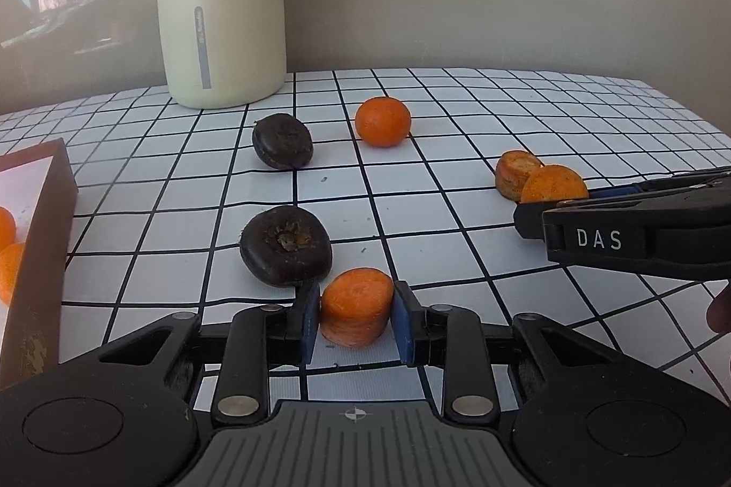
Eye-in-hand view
Trimming the picture strip by strip from its top, does the cream thermos jug survive longer than the tangerine @ (384, 120)?
Answer: no
Suppose the tangerine @ (384, 120) leans over sideways onto the cream thermos jug. Which side of the tangerine @ (384, 120) should be propped, left or right, camera's view?
Answer: left
Printed on a clear overhead transparency and flipped over, which side of the tangerine @ (384, 120) would the cream thermos jug show up on, left or right?
Answer: right
Turn the image a quarter turn anticlockwise: which of the tangerine @ (384, 120) or the cream thermos jug is then nearer the left-hand edge?
Answer: the cream thermos jug
